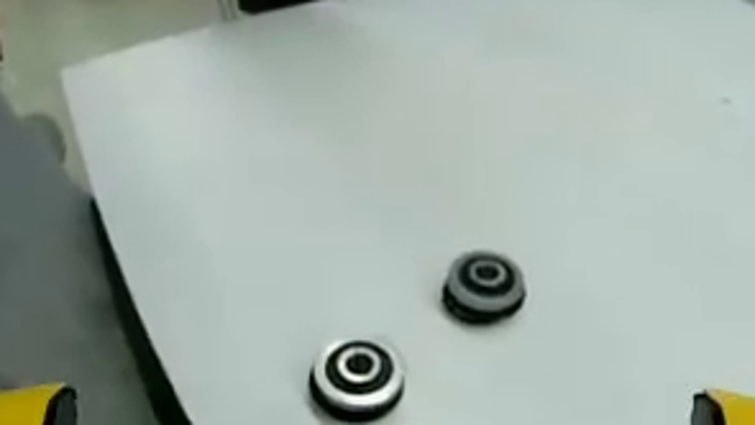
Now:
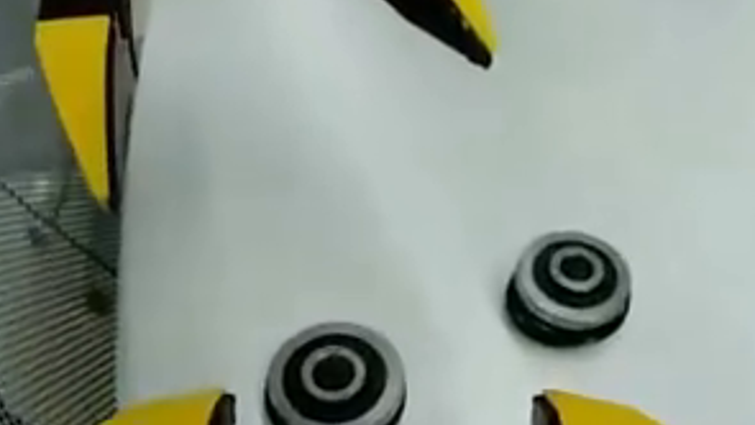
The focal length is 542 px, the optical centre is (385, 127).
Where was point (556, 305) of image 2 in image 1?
[478, 297]
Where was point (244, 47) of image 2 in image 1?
[171, 138]
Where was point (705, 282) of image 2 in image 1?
[570, 268]
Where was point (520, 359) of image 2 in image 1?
[461, 335]
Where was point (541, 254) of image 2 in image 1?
[462, 267]
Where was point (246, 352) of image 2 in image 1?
[278, 372]
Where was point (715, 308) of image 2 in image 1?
[581, 283]
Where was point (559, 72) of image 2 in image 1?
[432, 133]
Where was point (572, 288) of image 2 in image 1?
[486, 285]
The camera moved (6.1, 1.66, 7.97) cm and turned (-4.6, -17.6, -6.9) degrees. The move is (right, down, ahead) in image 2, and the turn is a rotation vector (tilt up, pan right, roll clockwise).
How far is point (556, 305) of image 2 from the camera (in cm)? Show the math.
In image 1: (478, 297)
Lens distortion: too large to triangulate
Depth ≈ 16.5 cm
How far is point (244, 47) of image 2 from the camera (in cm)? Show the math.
In image 1: (171, 138)
Lens distortion: too large to triangulate
Depth ≈ 36.5 cm
